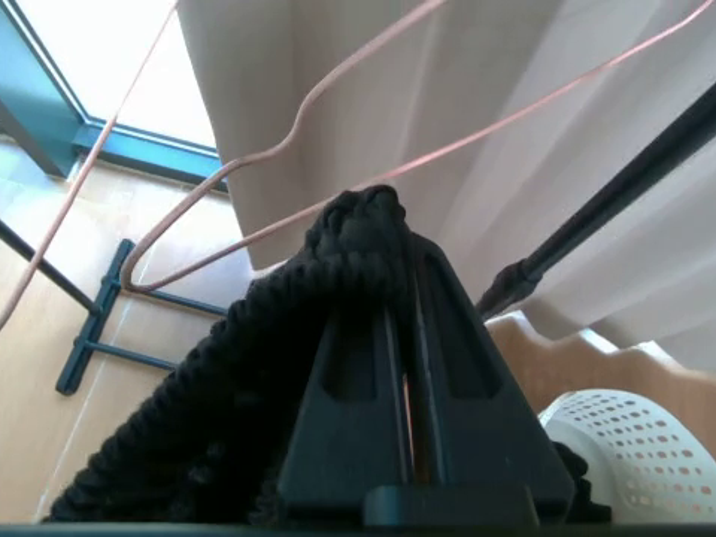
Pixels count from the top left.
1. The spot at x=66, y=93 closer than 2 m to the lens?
Yep
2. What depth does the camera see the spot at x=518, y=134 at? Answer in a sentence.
I'd estimate 0.655 m.
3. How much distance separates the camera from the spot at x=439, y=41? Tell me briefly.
Around 0.566 m.
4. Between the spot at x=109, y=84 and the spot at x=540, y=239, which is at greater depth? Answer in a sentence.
The spot at x=109, y=84 is further.
